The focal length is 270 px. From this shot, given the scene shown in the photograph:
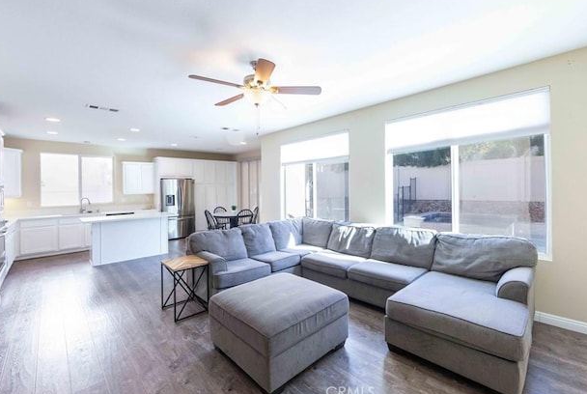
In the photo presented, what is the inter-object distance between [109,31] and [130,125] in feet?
10.3

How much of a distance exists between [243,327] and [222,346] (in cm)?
42

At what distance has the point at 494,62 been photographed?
264 cm

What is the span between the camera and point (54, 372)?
6.77 feet

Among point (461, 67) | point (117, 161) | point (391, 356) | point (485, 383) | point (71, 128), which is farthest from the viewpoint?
point (117, 161)

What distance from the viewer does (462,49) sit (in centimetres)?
240

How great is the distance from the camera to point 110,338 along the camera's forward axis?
8.25 feet

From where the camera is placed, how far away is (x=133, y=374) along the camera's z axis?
6.65ft

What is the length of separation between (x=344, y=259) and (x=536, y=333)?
194 cm

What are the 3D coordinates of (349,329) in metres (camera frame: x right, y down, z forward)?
(0.55, 1.30, 2.61)

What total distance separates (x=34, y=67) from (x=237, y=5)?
89.2 inches

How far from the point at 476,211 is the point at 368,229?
1297 millimetres

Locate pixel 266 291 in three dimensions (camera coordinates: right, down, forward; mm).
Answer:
(-222, 795, 2254)

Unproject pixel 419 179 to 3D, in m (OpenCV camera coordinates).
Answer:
(1.74, -0.25, 3.63)

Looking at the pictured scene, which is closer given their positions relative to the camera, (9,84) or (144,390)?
(144,390)

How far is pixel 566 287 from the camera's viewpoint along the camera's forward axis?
99.8 inches

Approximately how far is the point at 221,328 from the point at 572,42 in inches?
153

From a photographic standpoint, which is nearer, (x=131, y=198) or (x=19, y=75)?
(x=19, y=75)

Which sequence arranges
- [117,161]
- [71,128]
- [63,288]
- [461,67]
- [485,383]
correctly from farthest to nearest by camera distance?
[117,161] > [71,128] > [63,288] > [461,67] > [485,383]

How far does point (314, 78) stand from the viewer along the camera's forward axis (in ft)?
9.80

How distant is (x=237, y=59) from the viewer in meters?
2.49

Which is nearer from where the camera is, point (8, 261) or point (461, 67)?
point (461, 67)

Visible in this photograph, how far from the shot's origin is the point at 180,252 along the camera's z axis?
586 centimetres
